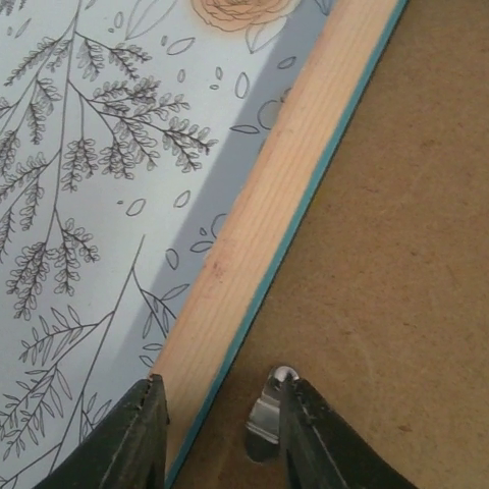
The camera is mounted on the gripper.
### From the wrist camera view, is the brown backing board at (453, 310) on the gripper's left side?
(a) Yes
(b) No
(b) No

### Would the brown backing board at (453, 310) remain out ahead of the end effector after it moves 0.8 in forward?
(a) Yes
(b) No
(b) No

